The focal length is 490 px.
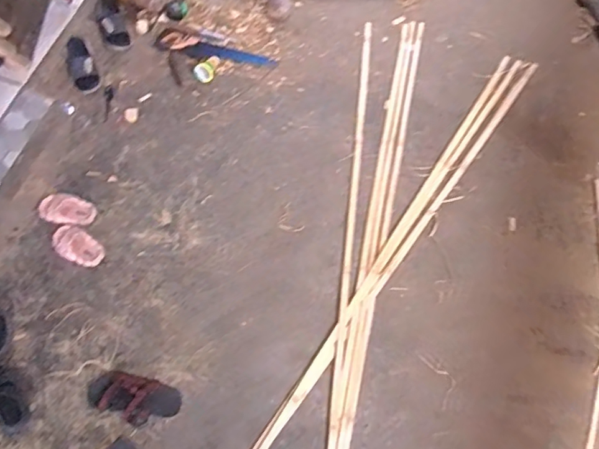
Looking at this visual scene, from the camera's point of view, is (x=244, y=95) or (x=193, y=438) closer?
(x=193, y=438)

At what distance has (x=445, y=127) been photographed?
1863mm

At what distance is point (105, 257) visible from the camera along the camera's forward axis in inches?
62.83

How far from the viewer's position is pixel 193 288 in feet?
5.195

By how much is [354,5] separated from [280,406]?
65.91 inches

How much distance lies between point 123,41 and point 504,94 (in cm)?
155.2

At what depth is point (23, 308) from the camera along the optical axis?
1516 mm

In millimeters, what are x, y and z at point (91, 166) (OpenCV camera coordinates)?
(-751, -207, 1746)

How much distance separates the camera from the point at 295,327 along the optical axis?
5.042ft

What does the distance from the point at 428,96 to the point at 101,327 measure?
147.1 centimetres

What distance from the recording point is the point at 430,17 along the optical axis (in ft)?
6.957

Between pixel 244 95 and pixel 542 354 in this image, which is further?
pixel 244 95

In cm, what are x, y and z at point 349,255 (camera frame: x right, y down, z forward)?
(16.9, 10.4, 163.7)

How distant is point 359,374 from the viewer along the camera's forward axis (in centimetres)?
149.0

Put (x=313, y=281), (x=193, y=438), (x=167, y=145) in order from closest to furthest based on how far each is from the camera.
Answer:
(x=193, y=438) < (x=313, y=281) < (x=167, y=145)

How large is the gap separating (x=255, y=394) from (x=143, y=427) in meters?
0.327

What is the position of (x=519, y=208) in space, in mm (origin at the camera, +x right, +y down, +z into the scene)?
(784, -57, 1735)

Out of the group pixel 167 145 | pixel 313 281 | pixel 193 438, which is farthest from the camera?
pixel 167 145

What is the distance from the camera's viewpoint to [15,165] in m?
1.700

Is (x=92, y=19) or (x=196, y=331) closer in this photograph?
(x=196, y=331)

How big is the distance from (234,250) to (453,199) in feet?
2.600

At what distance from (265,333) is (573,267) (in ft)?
3.449

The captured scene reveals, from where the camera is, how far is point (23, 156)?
5.588ft
